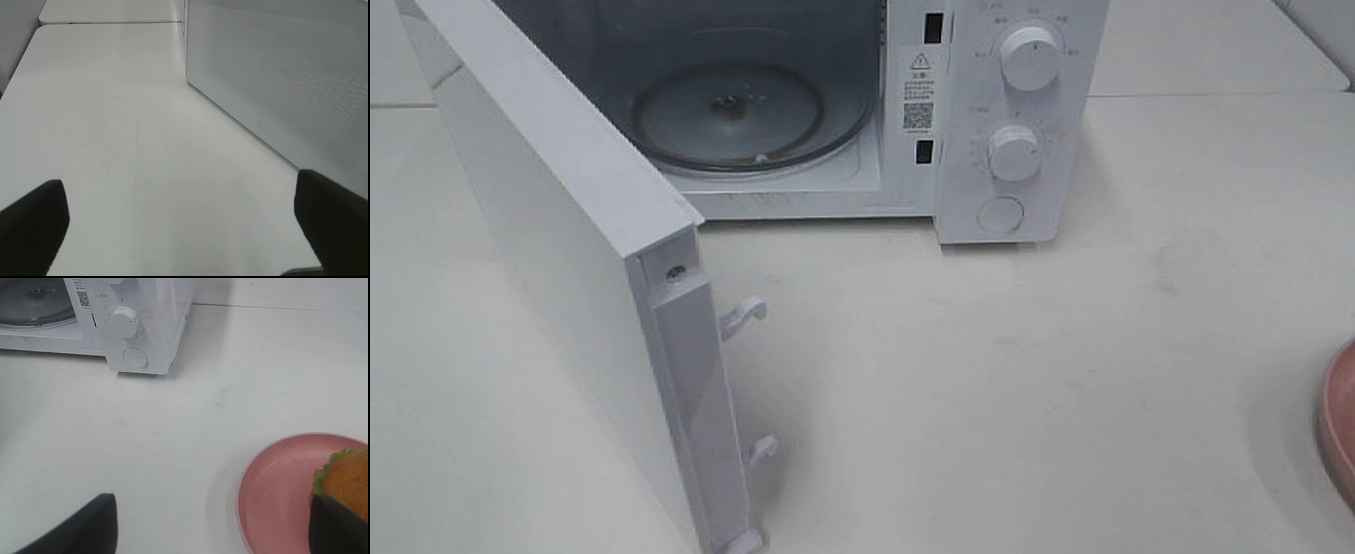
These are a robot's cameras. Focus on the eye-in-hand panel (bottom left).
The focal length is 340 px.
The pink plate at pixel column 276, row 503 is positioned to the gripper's right.
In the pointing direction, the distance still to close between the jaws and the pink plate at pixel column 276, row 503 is 22.1 centimeters.
